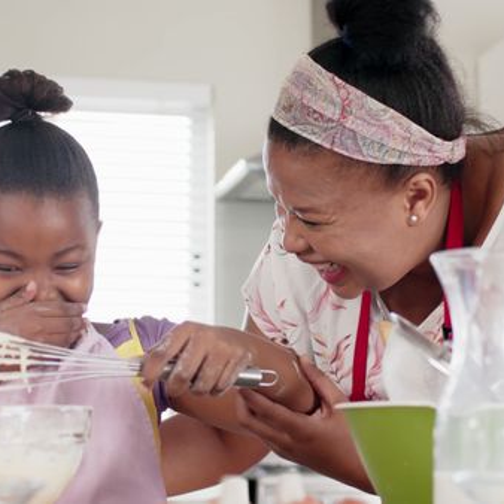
Find the true width of the patterned headband. Give it in metres.
about 0.06 m
I'd like the distance from the camera to the patterned headband. Give it in metres.
about 1.68 m
